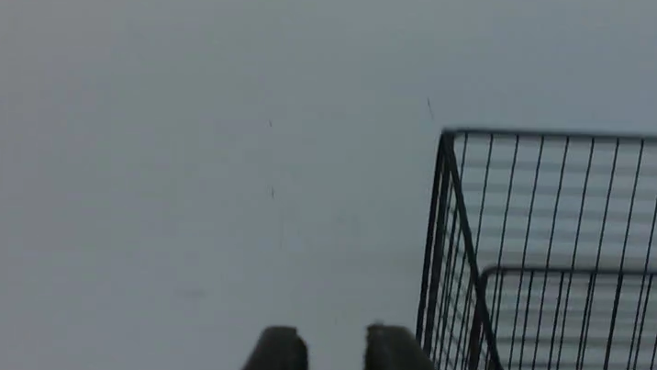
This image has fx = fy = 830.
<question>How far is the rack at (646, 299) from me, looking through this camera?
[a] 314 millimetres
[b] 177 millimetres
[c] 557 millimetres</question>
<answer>c</answer>
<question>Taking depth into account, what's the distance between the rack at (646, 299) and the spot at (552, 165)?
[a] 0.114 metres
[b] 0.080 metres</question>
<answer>a</answer>
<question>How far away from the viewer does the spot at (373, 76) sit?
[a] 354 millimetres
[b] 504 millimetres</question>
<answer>b</answer>
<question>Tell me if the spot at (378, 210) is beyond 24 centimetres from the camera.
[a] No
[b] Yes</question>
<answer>b</answer>
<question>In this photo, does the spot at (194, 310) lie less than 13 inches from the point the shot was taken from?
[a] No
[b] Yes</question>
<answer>a</answer>
